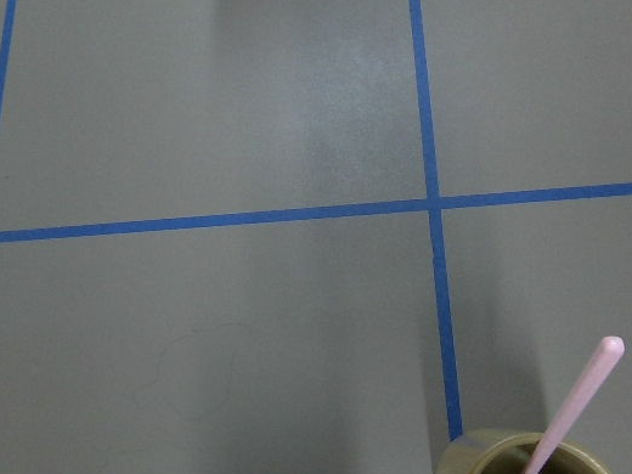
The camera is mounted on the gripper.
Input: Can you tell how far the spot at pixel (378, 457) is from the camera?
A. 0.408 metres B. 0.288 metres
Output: A.
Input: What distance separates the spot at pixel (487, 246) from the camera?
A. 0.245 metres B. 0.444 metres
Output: B.
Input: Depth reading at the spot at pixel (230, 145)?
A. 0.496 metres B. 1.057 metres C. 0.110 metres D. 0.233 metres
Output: A.
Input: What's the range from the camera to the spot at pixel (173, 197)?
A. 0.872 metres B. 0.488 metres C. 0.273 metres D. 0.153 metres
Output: B.
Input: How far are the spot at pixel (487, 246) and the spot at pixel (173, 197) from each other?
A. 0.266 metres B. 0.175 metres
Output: A.
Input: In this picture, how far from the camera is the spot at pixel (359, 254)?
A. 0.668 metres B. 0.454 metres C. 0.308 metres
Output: B.
